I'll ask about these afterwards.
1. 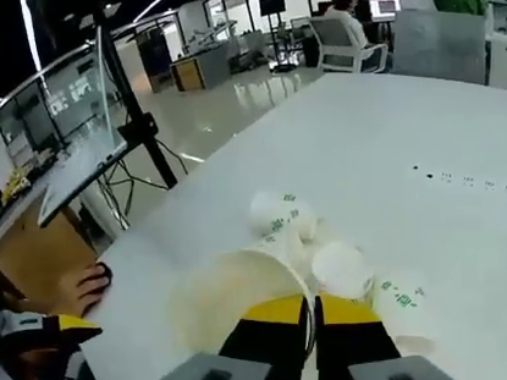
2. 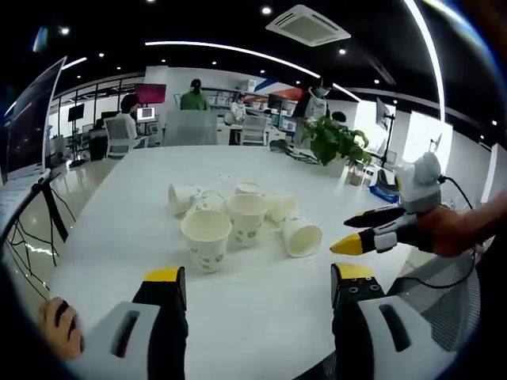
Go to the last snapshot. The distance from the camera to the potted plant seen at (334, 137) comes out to 74.2 centimetres.
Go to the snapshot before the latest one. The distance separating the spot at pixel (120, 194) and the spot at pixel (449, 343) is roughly 278.1 centimetres.
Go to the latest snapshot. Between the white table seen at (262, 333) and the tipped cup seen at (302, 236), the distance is 19.1 centimetres.
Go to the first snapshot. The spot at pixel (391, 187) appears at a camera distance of 38.1 centimetres.
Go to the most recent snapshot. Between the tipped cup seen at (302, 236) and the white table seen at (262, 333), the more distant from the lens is the tipped cup.
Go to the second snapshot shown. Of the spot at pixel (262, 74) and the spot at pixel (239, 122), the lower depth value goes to the spot at pixel (239, 122).
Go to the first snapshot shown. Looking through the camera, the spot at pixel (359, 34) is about 149.7 centimetres away.
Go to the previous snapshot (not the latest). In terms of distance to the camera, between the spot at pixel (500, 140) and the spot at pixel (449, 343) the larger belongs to the spot at pixel (500, 140).
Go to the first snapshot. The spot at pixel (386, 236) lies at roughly 31.6 centimetres from the camera.
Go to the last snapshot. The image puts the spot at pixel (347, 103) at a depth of 485.8 centimetres.
